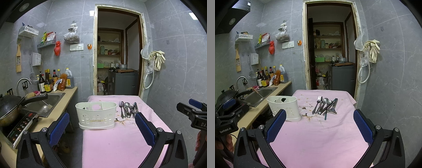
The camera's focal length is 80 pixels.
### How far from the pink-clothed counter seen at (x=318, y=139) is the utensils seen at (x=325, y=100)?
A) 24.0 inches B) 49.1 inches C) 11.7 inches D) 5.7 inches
C

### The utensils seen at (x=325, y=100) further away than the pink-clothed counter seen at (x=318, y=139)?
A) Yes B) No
A

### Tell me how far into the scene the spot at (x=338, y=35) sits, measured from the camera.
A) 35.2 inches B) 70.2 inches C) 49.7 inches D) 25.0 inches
B

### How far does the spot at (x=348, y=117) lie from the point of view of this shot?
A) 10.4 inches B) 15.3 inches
B

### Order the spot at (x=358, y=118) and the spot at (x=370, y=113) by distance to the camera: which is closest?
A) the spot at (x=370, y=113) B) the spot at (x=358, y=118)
B

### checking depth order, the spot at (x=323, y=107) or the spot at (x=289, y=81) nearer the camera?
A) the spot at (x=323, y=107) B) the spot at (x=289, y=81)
A

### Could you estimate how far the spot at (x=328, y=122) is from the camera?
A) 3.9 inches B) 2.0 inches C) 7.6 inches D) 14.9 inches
D

